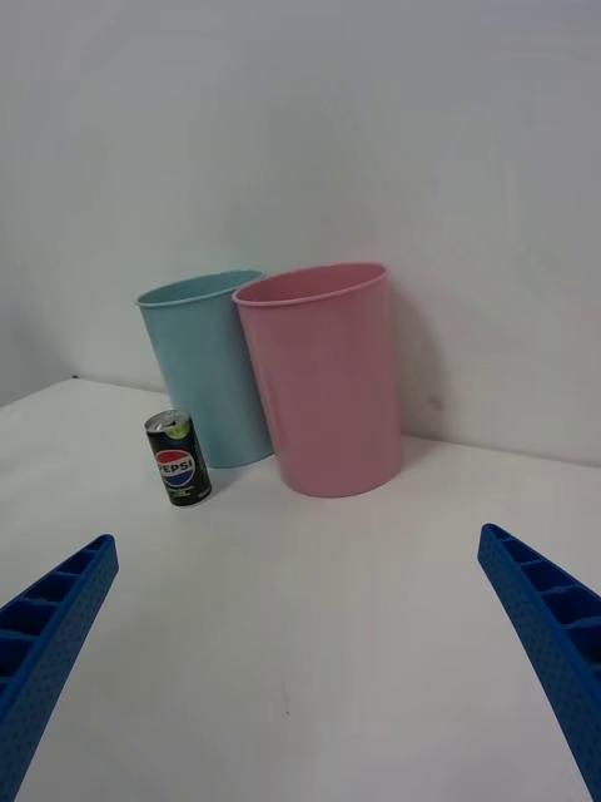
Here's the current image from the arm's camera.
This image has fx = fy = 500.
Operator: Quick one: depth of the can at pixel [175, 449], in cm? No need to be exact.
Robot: Roughly 54 centimeters.
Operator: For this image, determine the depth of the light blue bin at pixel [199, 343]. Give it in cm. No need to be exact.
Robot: Looks like 56 centimeters.
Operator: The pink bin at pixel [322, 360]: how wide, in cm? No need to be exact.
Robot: I'd say 14 centimeters.
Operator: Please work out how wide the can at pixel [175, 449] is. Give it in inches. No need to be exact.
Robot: Something like 2 inches.
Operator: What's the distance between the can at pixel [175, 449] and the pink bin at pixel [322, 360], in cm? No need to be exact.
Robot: Straight line: 20 centimeters.
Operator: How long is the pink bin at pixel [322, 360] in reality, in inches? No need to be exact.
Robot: Around 10 inches long.
